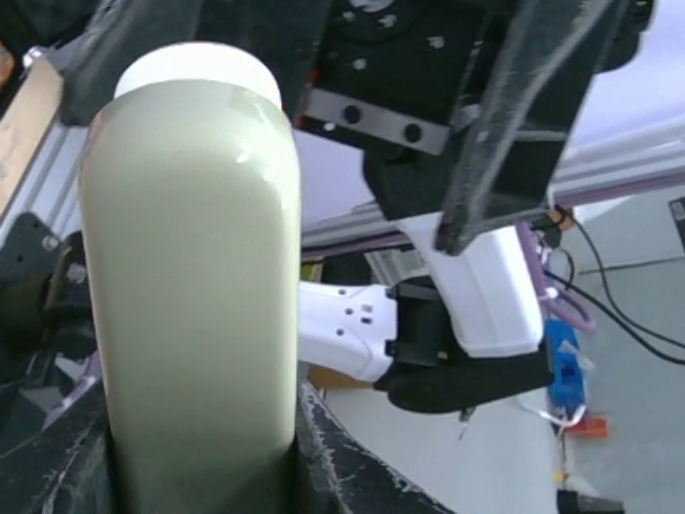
- deeper of point (506, 313) and point (610, 427): point (610, 427)
- camera proximity point (471, 260) vs point (431, 131): point (431, 131)
- point (250, 439) vs point (315, 335) nearer: point (250, 439)
- range to point (412, 71) (mm): 228
- true distance point (506, 313) to point (250, 439) (mm): 404
